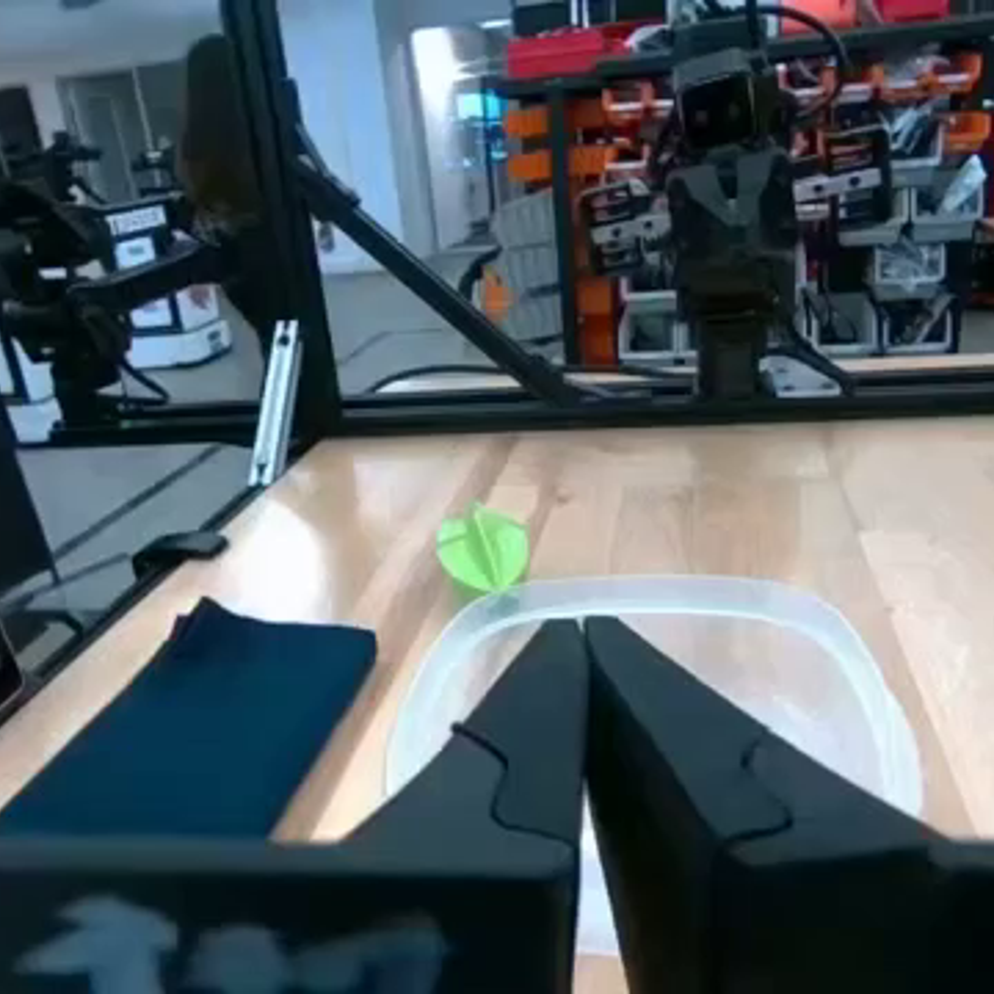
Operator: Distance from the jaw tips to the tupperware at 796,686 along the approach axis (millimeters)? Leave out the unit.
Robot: 226
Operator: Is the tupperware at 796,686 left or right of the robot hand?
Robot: right
